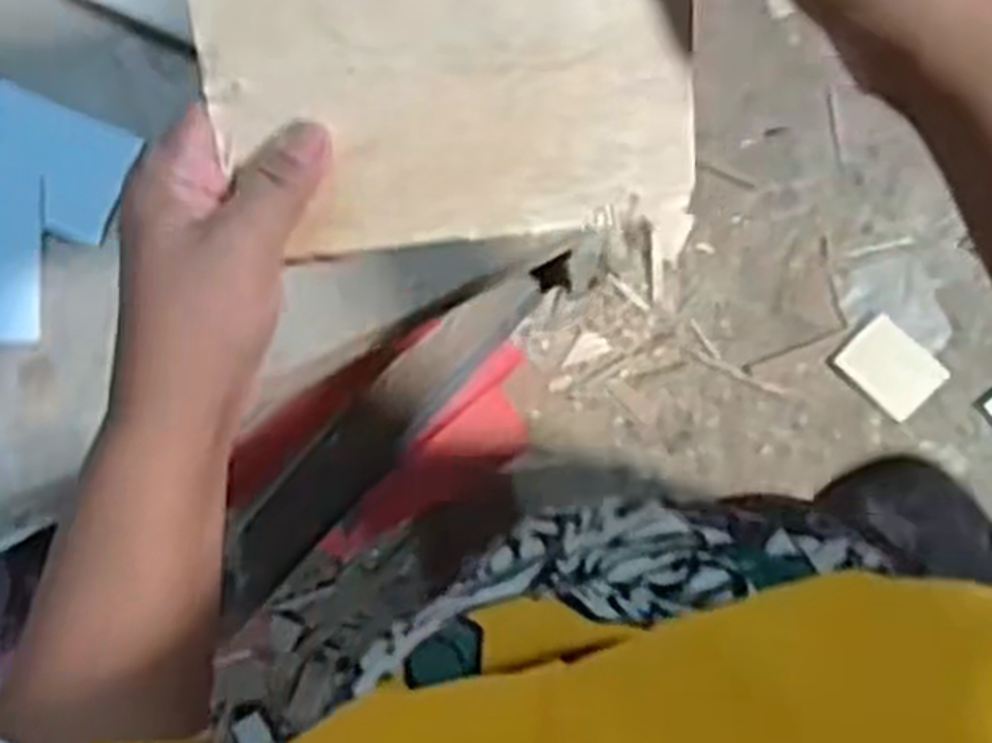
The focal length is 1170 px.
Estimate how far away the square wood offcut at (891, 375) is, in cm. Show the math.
Edges: (854, 334), (926, 403)
Real size ≈ 10.8 cm
Apparent size = √((926 − 854)² + (403 − 334)²) = 100 px
Distance from the camera = focal length × real size ÷ apparent size = 1170 × 10.8 ÷ 100 = 126.4 cm
